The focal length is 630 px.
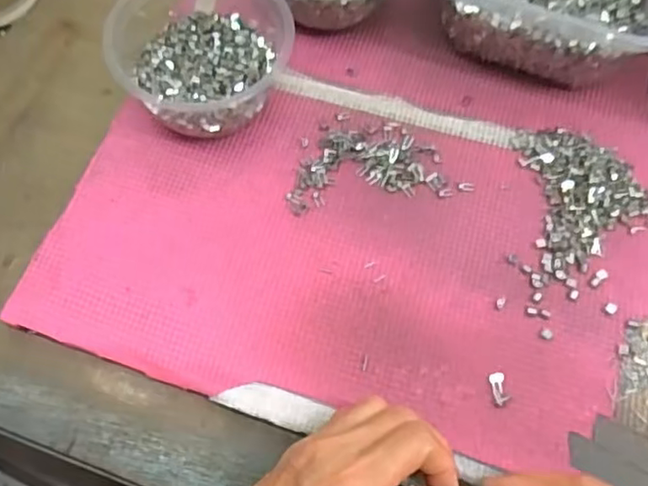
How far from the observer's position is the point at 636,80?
464 mm

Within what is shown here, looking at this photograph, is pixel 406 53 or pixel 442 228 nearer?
pixel 442 228

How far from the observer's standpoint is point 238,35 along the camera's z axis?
1.420 feet

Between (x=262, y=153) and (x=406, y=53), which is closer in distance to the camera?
(x=262, y=153)

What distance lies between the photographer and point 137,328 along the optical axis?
0.375m

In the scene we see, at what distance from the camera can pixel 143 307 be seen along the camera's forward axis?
1.249 ft

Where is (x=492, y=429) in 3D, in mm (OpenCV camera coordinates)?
(95, 106, 360)

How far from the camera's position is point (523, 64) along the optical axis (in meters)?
0.451

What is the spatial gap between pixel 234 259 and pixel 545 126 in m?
0.233

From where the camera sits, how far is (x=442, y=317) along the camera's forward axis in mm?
386

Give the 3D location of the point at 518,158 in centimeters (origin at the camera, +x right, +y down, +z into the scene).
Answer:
(13.0, -5.6, 43.6)

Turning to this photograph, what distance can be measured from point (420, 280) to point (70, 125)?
0.887ft

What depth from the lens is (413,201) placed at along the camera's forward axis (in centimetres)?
42.0

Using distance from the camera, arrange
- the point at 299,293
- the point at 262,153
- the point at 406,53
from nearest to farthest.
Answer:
the point at 299,293
the point at 262,153
the point at 406,53

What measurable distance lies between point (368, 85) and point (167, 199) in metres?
0.165

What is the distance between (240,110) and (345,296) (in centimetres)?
13.9

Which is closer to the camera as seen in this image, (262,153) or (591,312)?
(591,312)

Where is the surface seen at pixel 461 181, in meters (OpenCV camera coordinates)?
(0.091, -0.040, 0.429)

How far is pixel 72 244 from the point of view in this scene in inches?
15.54

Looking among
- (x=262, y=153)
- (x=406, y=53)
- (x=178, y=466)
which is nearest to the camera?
(x=178, y=466)

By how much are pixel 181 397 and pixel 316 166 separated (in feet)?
0.569

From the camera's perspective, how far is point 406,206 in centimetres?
41.8

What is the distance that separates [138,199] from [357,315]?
16.2 cm
